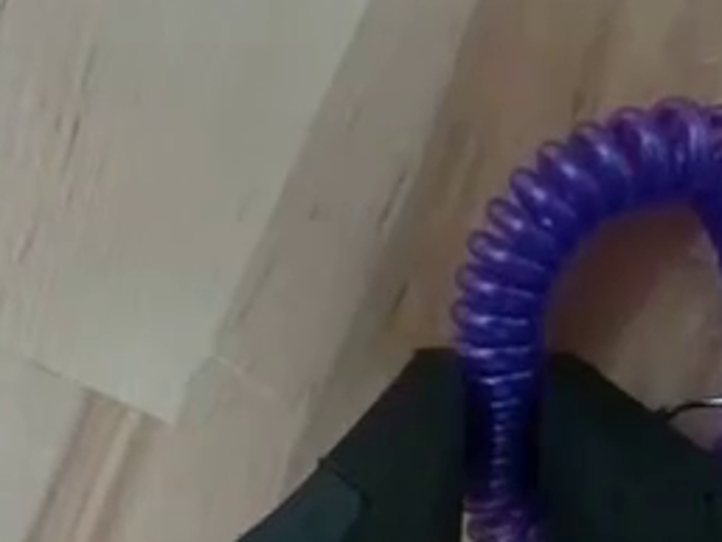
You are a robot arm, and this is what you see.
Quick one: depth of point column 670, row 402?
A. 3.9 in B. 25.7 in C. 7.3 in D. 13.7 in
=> A
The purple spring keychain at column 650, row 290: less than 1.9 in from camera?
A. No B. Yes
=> A
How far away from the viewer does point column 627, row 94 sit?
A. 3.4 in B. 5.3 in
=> A
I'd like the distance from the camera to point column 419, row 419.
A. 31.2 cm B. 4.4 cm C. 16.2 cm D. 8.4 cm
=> D
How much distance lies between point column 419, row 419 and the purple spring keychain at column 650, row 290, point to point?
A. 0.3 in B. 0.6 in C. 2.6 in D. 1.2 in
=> D
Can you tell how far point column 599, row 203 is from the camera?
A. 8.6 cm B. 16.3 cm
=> A
